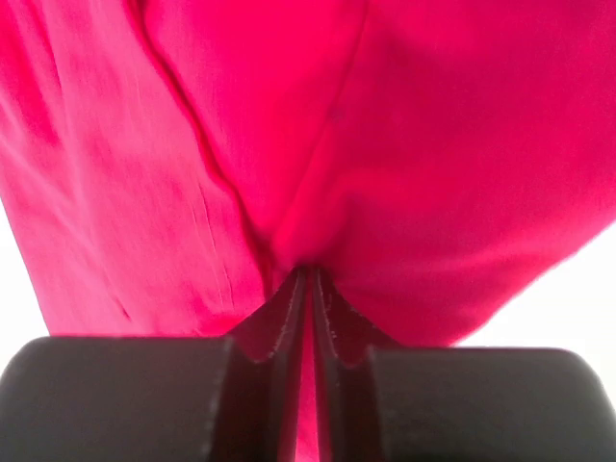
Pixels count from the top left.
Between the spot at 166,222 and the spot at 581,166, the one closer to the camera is the spot at 581,166.
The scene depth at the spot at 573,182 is 116 millimeters.
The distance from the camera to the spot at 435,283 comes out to 138 millimeters.
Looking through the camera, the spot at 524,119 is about 113 millimeters away.
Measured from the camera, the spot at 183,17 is 118 millimeters away.
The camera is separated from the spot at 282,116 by 122 millimeters.
